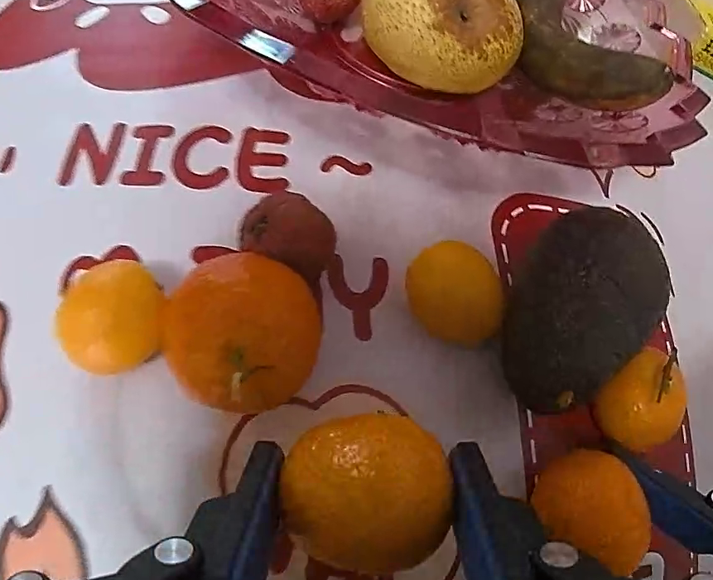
Comparing how far pixel 657,56 and pixel 327,490 are from the camera, the nearer is pixel 327,490.
The distance between the lens and pixel 139,474 is 139 millimeters.
Of pixel 207,545 and pixel 54,406, the one sitting further away is pixel 54,406.
Going straight from pixel 54,406 to pixel 327,490 covers 100 millimeters.
The depth of pixel 557,259 is 154 millimeters.
The distance between the lens and pixel 69,485 is 131 millimeters.
